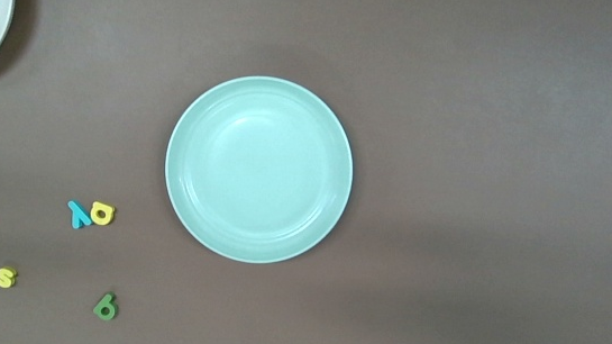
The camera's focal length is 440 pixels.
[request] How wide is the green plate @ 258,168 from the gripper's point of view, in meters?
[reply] 0.20
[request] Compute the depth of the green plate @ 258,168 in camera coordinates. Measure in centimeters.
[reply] 48
